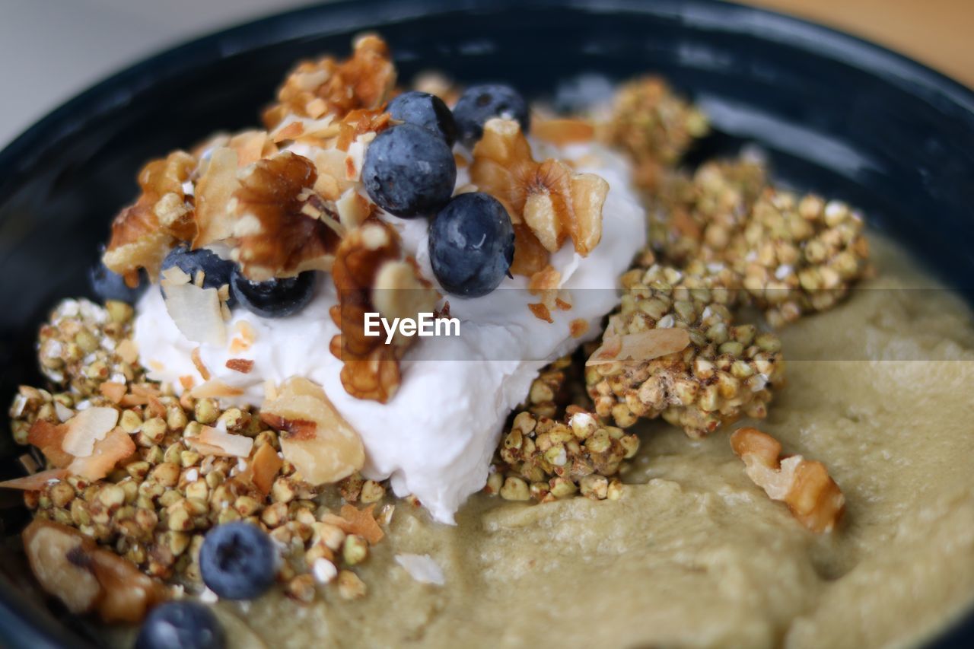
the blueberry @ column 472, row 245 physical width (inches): 0.5
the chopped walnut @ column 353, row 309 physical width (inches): 0.5
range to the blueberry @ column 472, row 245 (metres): 0.185
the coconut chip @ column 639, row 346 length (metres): 0.016
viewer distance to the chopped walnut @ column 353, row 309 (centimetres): 18.0
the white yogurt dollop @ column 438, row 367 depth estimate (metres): 0.188
